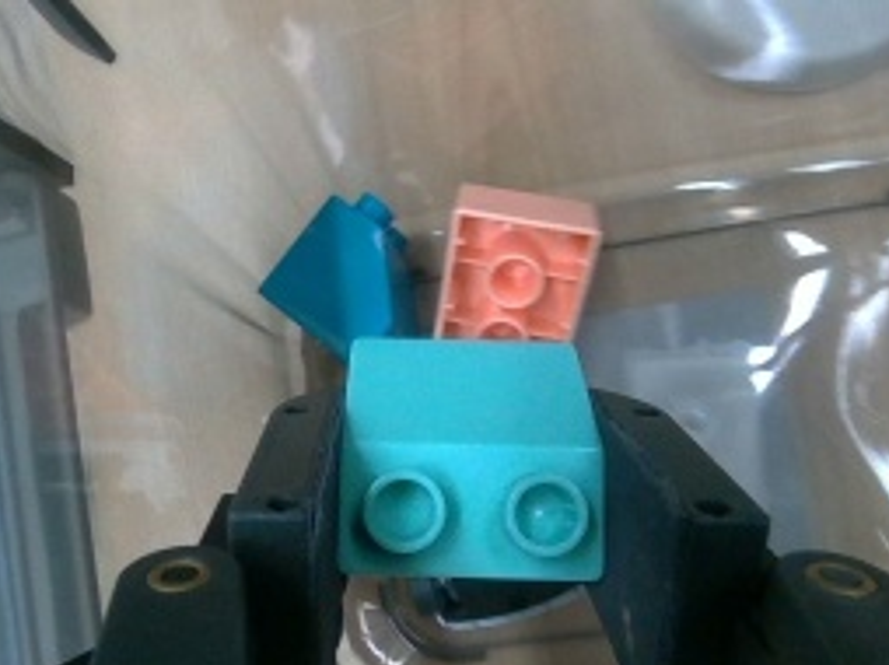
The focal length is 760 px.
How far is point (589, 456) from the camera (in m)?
0.096
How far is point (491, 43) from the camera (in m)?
0.208
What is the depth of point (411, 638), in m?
0.201
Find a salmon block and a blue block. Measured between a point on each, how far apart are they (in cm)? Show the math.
Salmon block: pixel (516, 264), depth ≈ 17.0 cm
Blue block: pixel (344, 274), depth ≈ 16.9 cm
Gap in the image plane ≈ 3.8 cm
Depth gap = 17.0 - 16.9 = 0.1 cm
Straight-line distance = √(gap in the image plane² + depth gap²) = √(3.8² + 0.1²) = 3.8 cm
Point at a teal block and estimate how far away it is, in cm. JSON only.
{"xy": [474, 460], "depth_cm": 9.6}
